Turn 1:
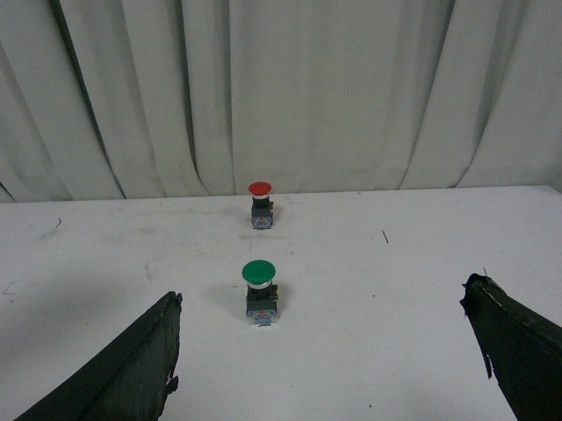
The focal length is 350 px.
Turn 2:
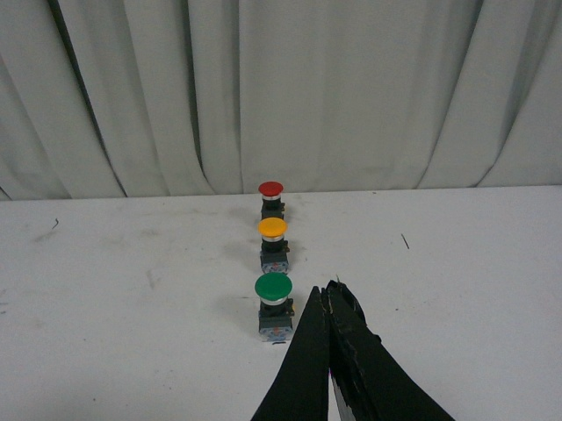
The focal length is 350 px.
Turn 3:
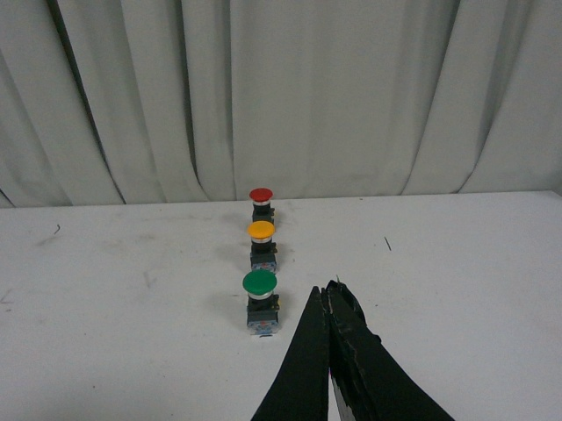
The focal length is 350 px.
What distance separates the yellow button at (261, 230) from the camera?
Around 0.476 m
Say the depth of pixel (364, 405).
Around 0.064 m
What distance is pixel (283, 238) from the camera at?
Around 0.587 m
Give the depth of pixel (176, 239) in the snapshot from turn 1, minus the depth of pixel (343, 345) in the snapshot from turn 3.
0.512 m
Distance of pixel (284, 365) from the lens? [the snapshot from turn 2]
Around 0.070 m
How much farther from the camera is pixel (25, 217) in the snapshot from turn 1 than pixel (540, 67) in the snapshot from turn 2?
0.146 m
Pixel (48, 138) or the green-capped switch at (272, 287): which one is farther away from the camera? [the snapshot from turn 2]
Pixel (48, 138)
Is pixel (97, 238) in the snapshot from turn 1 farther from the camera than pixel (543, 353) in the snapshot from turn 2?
Yes
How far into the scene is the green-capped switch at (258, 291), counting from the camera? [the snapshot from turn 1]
Around 0.387 m
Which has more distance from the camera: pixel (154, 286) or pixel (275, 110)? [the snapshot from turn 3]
Pixel (275, 110)
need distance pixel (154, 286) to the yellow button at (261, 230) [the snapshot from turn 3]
Around 0.175 m
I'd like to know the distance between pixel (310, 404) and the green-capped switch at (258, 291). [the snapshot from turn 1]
Around 0.123 m
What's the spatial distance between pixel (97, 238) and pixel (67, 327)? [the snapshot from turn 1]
Around 0.199 m
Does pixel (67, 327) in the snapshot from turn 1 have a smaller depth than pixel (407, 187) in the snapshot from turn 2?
Yes
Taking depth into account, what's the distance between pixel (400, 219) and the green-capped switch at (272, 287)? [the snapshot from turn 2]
Around 0.321 m
